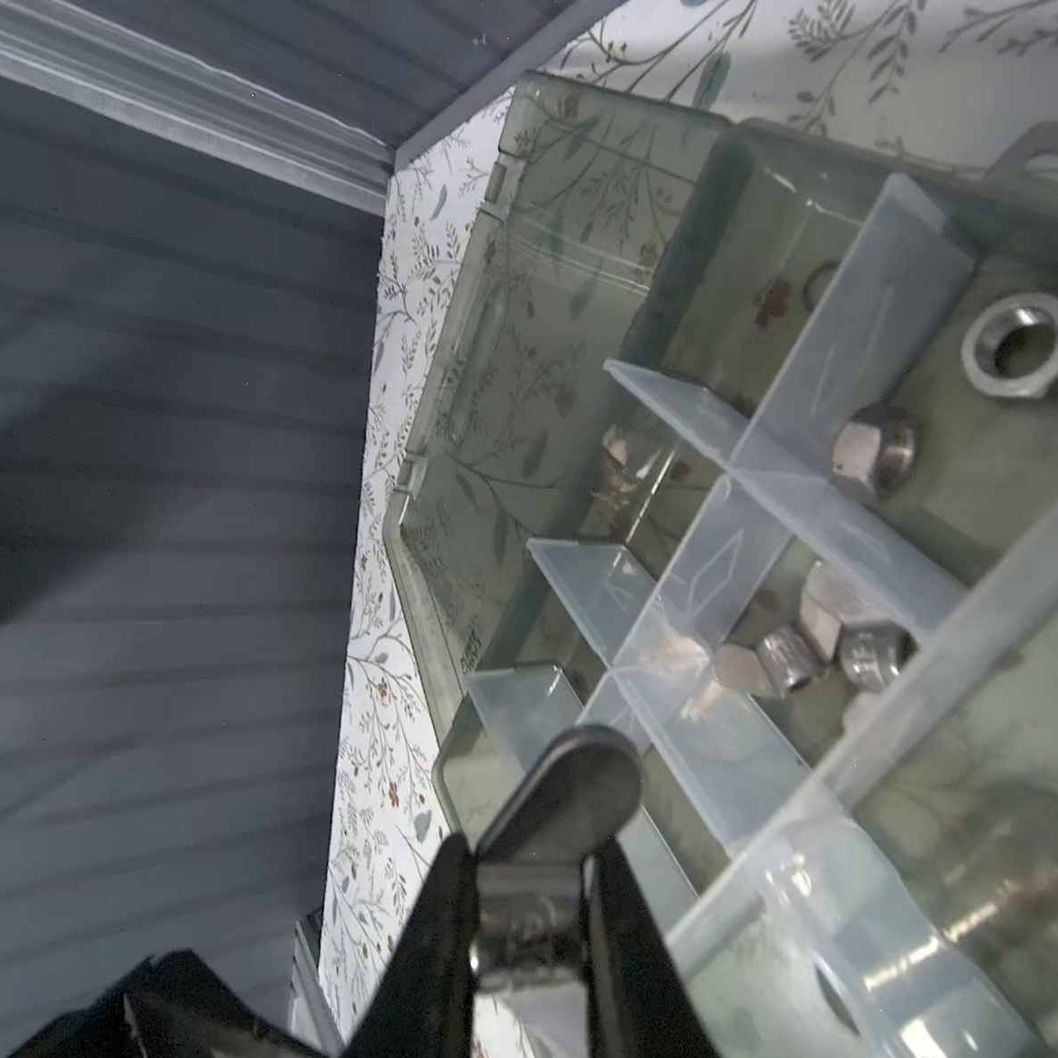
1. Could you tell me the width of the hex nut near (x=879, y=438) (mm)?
23
